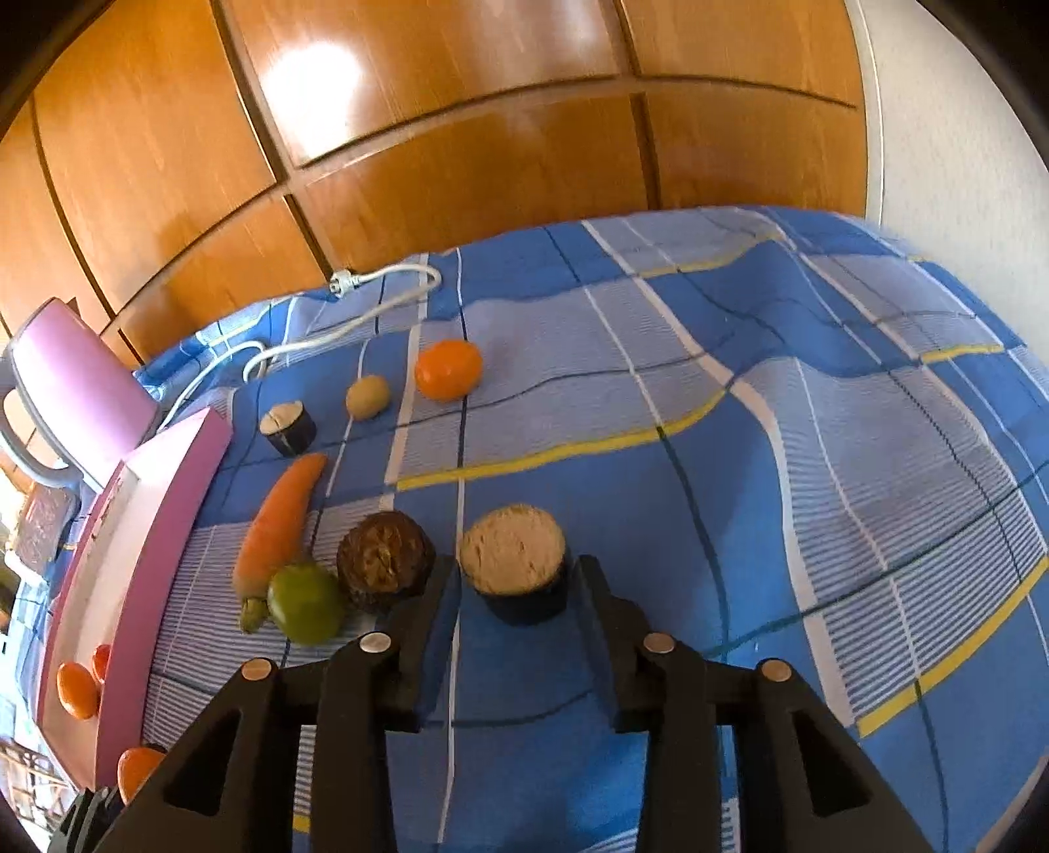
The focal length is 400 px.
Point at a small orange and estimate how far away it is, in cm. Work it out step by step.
Pixel: (450, 369)
Endpoints: (414, 372), (483, 369)
Apparent size = sqrt((483 - 414)^2 + (372 - 369)^2) = 69 px
Physical size ≈ 3.9 cm
Distance from the camera = focal length * physical size / apparent size = 400 * 3.9 / 69 = 22.6 cm
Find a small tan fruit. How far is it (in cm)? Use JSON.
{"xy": [368, 397], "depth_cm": 22.6}
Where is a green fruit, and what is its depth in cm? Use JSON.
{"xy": [305, 602], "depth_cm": 12.6}
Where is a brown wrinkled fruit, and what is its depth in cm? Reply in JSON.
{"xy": [385, 561], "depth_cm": 13.7}
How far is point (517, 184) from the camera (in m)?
0.36
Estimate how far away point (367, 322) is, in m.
0.31
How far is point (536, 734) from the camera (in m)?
0.10
